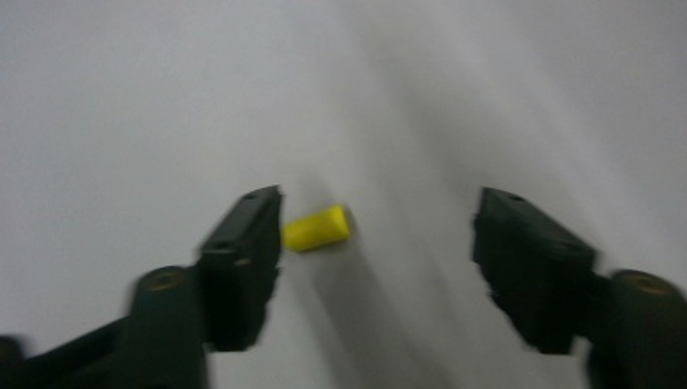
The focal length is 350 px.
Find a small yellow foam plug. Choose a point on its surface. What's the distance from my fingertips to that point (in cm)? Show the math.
Where the fingertips would meet: pixel (370, 214), depth ≈ 11.2 cm
Small yellow foam plug: pixel (318, 230), depth ≈ 12.3 cm
Forward = object depth − fingertip depth = 12.3 − 11.2 = 1.1 cm
Right of the fingertips ≈ -1.7 cm
Down from the fingertips ≈ 0.6 cm
Distance = √(forward² + right² + down²) = √(1.1² + (-1.7)² + 0.6²) = 2.1 cm
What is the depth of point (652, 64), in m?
0.145
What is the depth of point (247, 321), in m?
0.068
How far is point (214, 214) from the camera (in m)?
0.136
